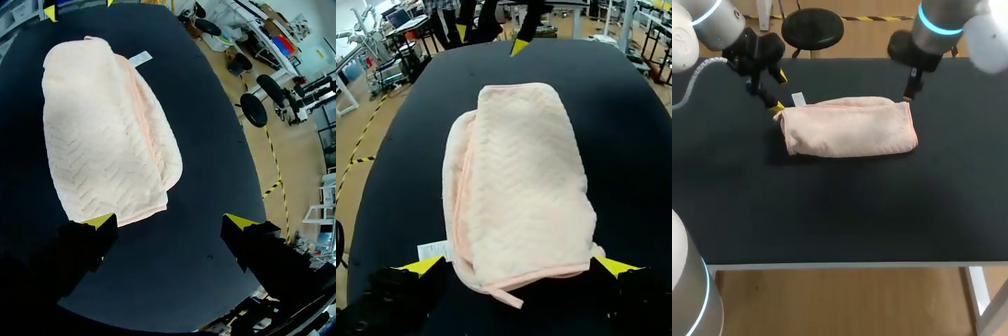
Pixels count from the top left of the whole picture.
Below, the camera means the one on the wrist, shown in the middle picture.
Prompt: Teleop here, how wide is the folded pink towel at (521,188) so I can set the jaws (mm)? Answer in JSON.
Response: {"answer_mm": 197}

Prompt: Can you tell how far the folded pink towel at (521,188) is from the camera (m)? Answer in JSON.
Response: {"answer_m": 0.243}

